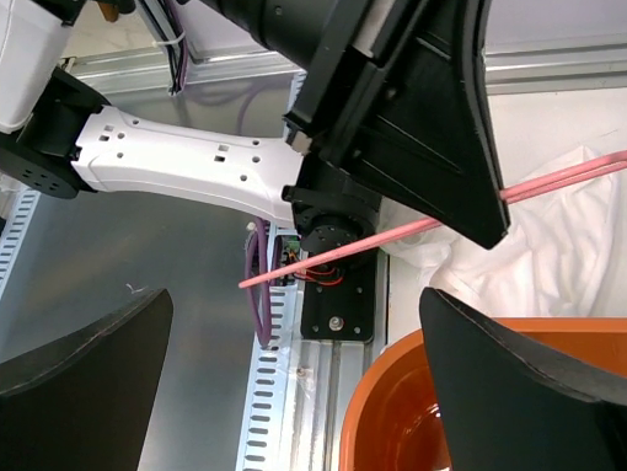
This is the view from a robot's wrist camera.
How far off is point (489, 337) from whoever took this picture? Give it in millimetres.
About 102 mm.
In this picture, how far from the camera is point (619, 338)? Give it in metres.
About 0.263 m.
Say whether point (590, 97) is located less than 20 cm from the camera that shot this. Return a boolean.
False
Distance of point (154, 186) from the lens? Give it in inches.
About 15.4 in.
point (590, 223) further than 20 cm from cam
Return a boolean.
True
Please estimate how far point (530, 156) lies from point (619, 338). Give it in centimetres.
About 28.5 cm.
